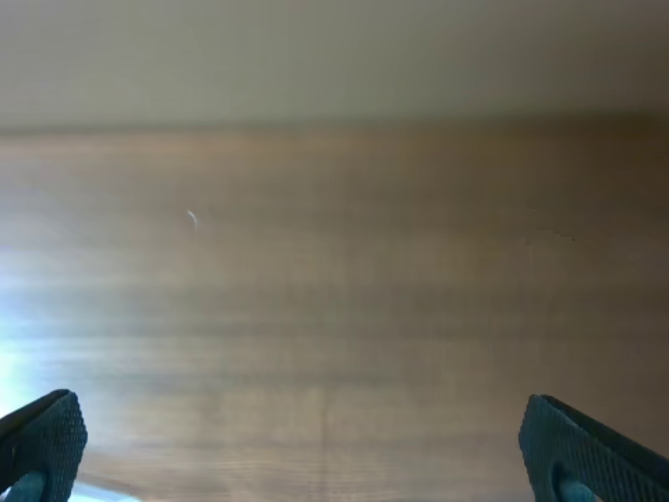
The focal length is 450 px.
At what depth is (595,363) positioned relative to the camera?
1.537 ft

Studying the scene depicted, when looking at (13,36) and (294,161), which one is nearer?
(13,36)

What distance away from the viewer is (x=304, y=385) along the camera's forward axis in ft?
1.410

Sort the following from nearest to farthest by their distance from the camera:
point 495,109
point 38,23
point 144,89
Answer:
point 38,23 → point 144,89 → point 495,109

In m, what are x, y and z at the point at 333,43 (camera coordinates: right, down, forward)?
(-0.001, -0.194, 0.422)

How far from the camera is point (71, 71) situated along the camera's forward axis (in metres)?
0.415

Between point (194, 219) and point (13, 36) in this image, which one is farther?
point (194, 219)

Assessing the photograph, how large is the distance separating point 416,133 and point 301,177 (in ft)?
0.494

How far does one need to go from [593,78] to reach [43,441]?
0.593 meters

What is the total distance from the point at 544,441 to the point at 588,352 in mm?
443

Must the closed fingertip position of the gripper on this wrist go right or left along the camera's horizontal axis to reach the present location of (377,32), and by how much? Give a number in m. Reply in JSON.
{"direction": "right", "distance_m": 0.045}

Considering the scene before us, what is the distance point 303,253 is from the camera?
1.566ft

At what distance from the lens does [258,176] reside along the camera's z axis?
1.652ft

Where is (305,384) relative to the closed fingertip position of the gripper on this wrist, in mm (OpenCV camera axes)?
(-21, 92, 336)

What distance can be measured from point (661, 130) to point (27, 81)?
0.727 meters

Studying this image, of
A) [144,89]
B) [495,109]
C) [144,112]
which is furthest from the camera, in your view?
[495,109]

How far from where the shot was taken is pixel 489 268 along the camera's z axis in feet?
1.621

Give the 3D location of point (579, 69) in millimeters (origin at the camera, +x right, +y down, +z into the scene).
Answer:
(259, -193, 495)

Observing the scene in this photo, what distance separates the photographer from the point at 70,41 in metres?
0.382

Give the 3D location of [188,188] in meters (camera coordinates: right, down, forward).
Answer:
(-0.162, -0.068, 0.490)

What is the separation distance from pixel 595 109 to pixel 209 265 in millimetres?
495

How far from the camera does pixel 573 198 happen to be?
1.761 feet

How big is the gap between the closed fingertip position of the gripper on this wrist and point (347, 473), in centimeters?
35.3

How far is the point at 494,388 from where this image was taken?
44.9 cm

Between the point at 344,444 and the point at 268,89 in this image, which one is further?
the point at 268,89

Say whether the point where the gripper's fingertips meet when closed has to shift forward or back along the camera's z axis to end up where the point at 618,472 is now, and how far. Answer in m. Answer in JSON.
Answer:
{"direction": "back", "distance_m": 0.025}

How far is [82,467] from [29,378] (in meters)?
0.098
